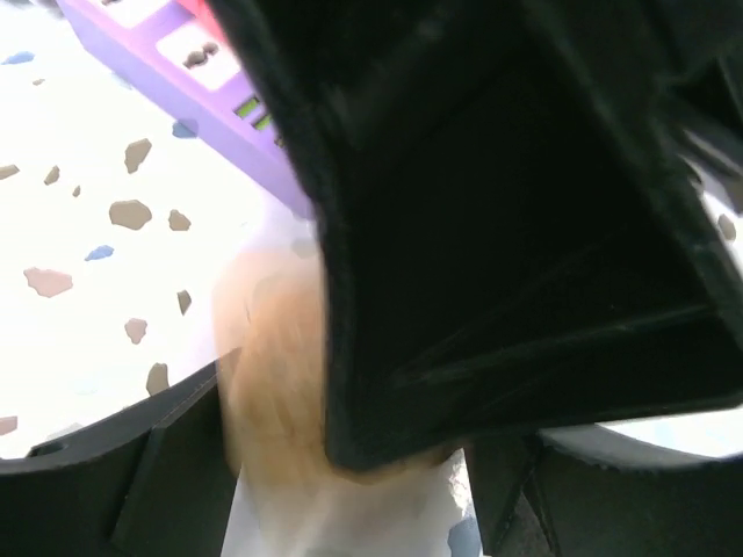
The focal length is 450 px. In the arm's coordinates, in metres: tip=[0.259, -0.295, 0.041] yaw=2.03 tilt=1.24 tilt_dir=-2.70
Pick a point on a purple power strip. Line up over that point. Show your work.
Purple power strip: pixel (145, 40)
Where the gripper would land: (353, 375)
Gap right in the picture ≈ -0.089 m
Gap up in the picture ≈ 0.131 m
Picture right, in the arm's axes = (cos(yaw), sin(yaw)) = (cos(2.03), sin(2.03)) = (-0.443, 0.896)
Picture up, in the arm's axes = (-sin(yaw), cos(yaw)) = (-0.896, -0.443)
Move = gap right * picture right + gap up * picture up = -0.089 * (-0.443, 0.896) + 0.131 * (-0.896, -0.443) = (-0.078, -0.138) m
Target = tip + move = (0.259, -0.295) + (-0.078, -0.138) = (0.181, -0.433) m
Length of the move = sqrt((-0.078)^2 + (-0.138)^2) = 0.159 m
Lined up to begin with (within 0.02 m)? 0.159 >= 0.02, so no
